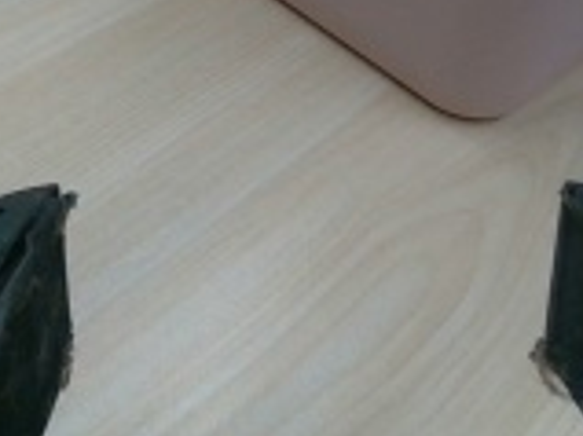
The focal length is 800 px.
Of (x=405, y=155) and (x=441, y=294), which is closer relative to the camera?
(x=441, y=294)

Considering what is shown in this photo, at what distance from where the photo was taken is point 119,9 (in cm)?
26.2

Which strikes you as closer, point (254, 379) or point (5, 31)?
point (254, 379)

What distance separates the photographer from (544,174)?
239 mm

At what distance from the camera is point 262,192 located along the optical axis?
0.720 feet

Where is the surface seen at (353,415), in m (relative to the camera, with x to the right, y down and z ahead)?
(0.014, 0.044, 0.182)

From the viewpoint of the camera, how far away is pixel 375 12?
0.794ft

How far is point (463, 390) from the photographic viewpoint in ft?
0.624

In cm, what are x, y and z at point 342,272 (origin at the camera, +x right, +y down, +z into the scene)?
(1.3, 1.4, 20.6)

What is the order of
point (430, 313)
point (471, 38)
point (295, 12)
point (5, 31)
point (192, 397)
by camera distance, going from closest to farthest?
point (192, 397), point (430, 313), point (471, 38), point (5, 31), point (295, 12)

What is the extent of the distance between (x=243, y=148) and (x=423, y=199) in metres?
0.053

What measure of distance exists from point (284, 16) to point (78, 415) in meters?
0.154

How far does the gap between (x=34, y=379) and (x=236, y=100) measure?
0.163m

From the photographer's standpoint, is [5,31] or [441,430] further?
[5,31]

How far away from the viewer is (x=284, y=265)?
205 mm

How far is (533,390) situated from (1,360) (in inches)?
5.73

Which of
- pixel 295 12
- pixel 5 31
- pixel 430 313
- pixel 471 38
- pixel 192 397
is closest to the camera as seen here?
pixel 192 397

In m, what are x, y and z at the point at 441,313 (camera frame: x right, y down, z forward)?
(0.037, 0.024, 0.203)

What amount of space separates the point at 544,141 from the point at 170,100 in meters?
0.115

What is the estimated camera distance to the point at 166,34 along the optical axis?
257mm

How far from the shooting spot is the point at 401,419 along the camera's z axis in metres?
0.184

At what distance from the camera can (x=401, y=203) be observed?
8.81 inches
